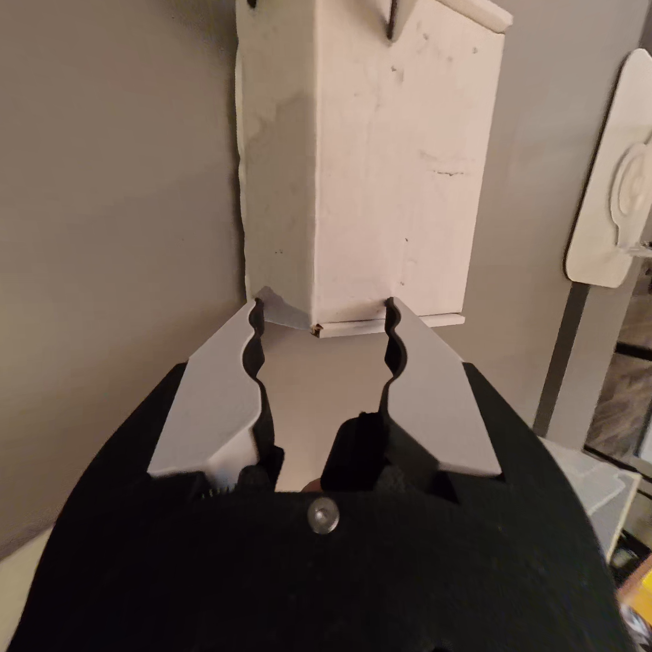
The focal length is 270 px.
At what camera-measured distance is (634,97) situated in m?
0.283

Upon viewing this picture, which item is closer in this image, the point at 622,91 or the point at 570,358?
the point at 622,91

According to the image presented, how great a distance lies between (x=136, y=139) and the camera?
0.418 ft

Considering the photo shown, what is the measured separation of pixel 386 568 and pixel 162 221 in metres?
0.162

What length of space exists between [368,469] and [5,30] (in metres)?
0.228

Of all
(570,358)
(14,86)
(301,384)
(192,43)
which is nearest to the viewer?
(14,86)

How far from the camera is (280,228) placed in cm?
13.2

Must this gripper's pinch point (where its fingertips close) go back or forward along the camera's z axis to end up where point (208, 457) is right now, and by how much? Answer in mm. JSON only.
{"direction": "back", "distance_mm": 90}

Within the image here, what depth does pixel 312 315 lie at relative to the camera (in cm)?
12.9

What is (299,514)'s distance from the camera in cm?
4.9

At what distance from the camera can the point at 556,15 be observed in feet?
0.712

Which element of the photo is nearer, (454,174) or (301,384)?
(454,174)

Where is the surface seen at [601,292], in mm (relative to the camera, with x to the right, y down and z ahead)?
(369, -44, 366)

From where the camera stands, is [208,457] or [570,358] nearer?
[208,457]

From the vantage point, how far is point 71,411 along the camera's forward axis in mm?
141

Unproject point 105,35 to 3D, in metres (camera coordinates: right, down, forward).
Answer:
(-0.093, -0.122, 0.115)

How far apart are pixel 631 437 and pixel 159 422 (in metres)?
4.978

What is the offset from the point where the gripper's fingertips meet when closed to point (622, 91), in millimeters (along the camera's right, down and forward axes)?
(294, -218, 119)

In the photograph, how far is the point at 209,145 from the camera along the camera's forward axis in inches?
5.53

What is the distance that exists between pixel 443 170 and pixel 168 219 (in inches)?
5.70

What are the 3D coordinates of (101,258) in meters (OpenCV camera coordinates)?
(-0.109, -0.033, 0.132)

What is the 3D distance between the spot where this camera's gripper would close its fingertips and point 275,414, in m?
0.095

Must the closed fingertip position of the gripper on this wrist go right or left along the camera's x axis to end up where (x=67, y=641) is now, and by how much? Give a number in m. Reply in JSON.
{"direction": "left", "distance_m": 0.035}

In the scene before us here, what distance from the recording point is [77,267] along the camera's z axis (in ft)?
0.424

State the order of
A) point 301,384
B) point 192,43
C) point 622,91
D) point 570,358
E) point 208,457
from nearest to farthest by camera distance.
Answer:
point 208,457 → point 192,43 → point 301,384 → point 622,91 → point 570,358

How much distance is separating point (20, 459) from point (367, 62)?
245mm

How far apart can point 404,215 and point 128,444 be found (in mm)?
143
